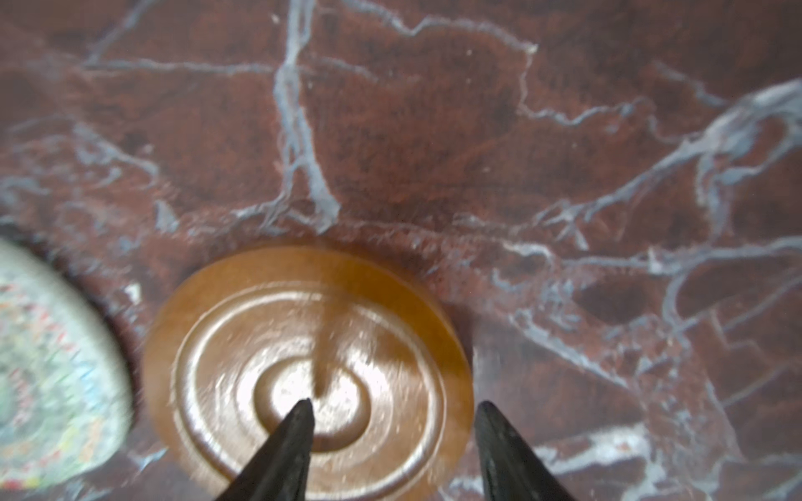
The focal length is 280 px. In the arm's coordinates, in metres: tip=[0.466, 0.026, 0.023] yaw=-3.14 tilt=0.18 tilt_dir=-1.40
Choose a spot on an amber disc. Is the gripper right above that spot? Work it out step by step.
Amber disc: at (303, 347)
Where the gripper would land: (387, 408)
Gap right in the image ≈ -0.027 m
Gap up in the image ≈ 0.022 m
Image right, in the arm's axes = (cos(yaw), sin(yaw)) = (cos(-3.14), sin(-3.14)) = (-1.000, -0.002)
Image up, in the arm's axes = (-sin(yaw), cos(yaw)) = (0.002, -1.000)
Move = gap right × image right + gap up × image up = -0.027 × (-1.000, -0.002) + 0.022 × (0.002, -1.000) = (0.027, -0.022) m
Target = tip + move = (0.466, 0.026) + (0.027, -0.022) = (0.493, 0.004) m
Length of the move = √(0.027² + (-0.022)²) = 0.035 m
Lined up (within 0.02 m)? 0.035 ≥ 0.02, so no
